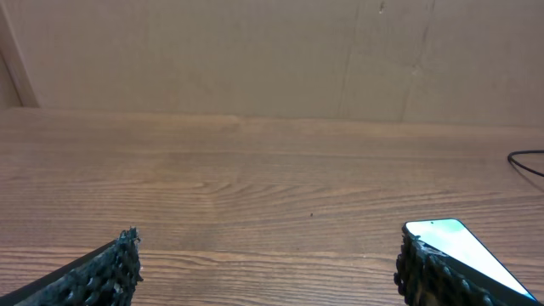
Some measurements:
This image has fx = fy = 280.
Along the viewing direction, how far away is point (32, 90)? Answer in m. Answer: approximately 0.598 meters
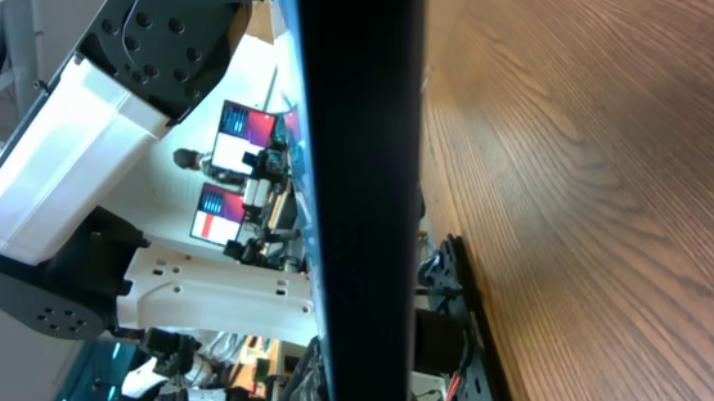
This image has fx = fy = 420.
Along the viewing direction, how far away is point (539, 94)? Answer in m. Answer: approximately 0.495 meters
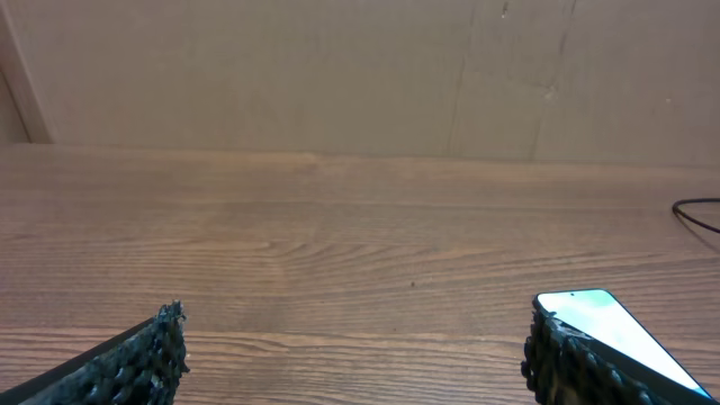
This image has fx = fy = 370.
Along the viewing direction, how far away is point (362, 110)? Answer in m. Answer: approximately 0.590 meters
